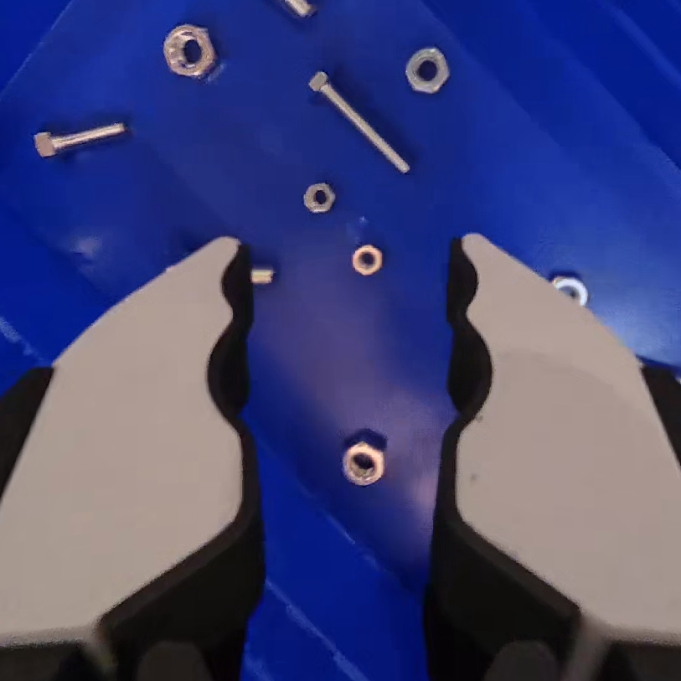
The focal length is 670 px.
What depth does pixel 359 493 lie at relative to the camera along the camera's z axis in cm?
27.3

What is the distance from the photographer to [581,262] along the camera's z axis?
231mm

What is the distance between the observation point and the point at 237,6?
225 mm

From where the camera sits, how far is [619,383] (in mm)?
89
